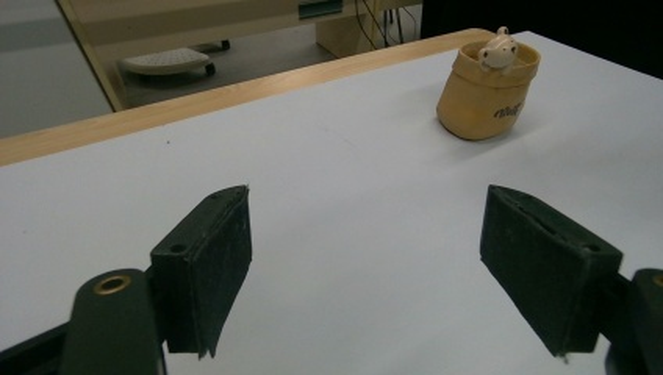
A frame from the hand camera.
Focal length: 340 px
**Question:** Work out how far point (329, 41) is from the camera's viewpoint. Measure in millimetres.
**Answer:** 2007 mm.

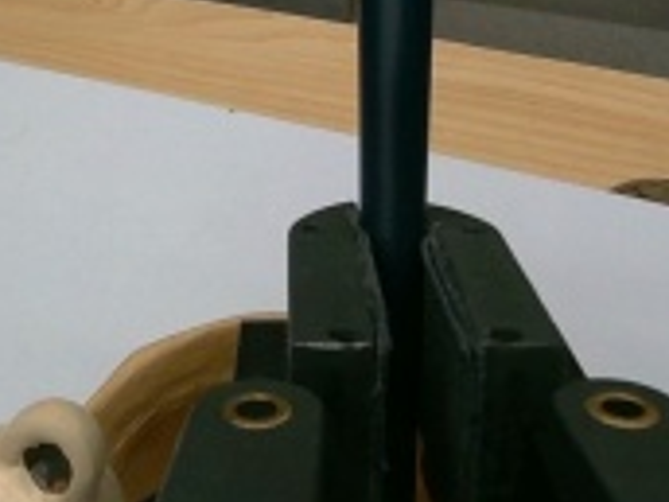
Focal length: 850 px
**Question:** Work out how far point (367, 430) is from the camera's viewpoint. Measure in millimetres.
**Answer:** 77 mm.

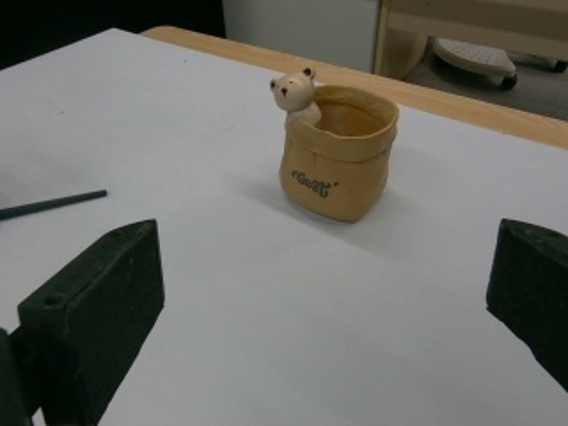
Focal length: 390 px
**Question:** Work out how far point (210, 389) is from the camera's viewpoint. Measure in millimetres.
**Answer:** 207 mm.

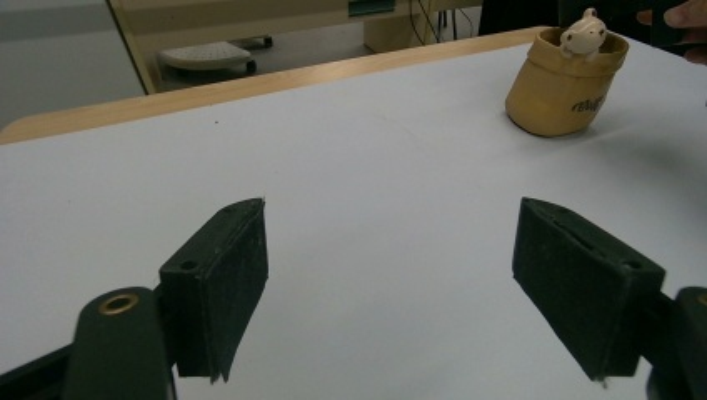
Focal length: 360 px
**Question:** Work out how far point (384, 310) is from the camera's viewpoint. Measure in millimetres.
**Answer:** 207 mm.

